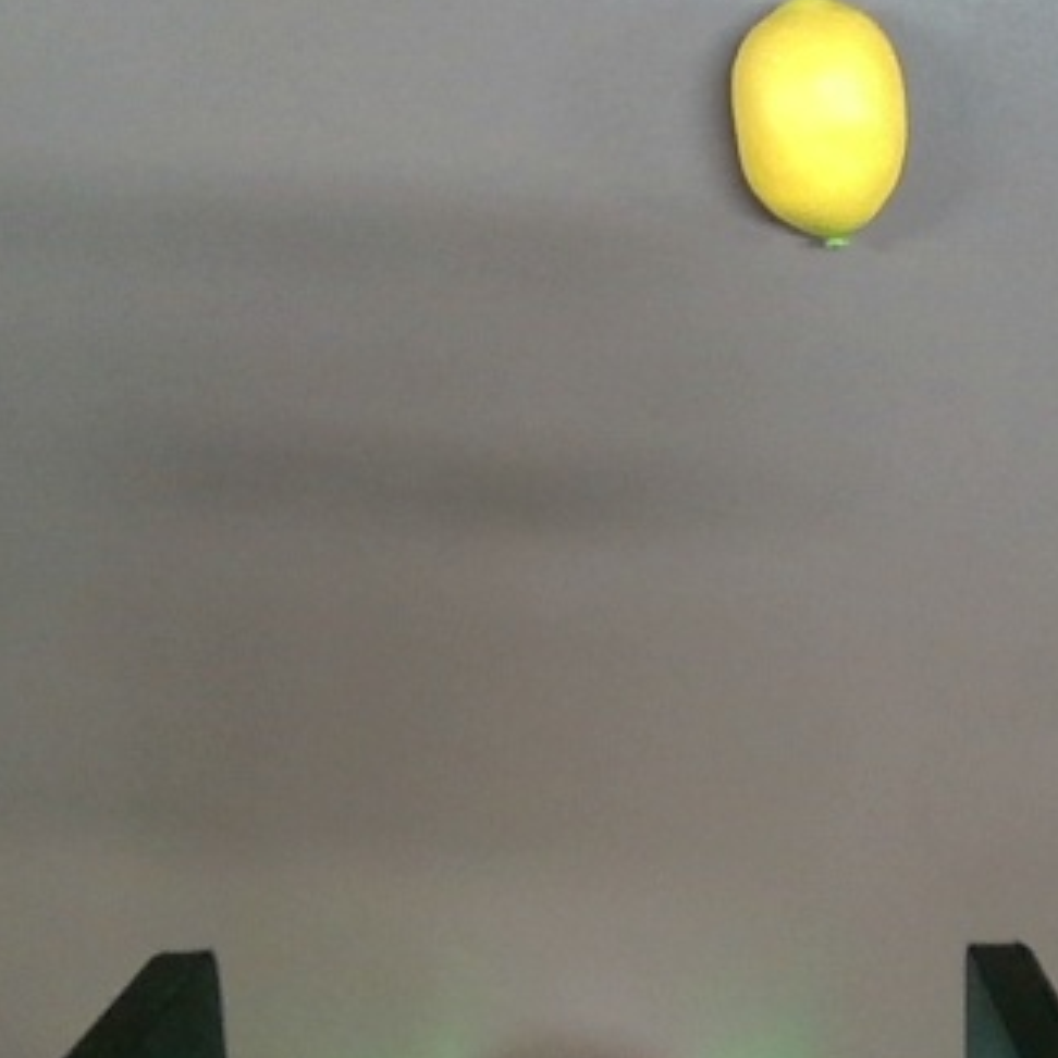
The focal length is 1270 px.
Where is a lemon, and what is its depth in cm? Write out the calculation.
Position in the image: (814, 73)
Edge pixels: (733, 117), (906, 117)
Apparent size = 906 - 733 = 173 px
Real size ~ 6.3 cm
Distance from the camera = focal length * real size / apparent size = 1270 * 6.3 / 173 = 46.2 cm
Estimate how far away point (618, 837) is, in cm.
60.8
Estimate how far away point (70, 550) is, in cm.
57.4
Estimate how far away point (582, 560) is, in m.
0.562
